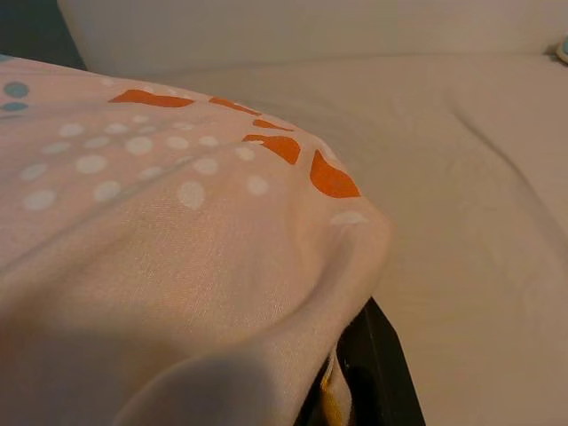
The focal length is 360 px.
measured depth of the point at 481,310 (centimetres)	42.1
the point at 291,406 range from camera (centimetres)	6.0
the point at 300,276 distance from lens (centimetres)	7.4
the point at 550,287 distance from the point at 300,276 (centimetres)	49.6
depth to the point at 123,159 (centimetres)	9.9
the point at 434,74 distance to camera (centimetres)	88.1
lens-to-point at 209,295 distance (centimetres)	7.1
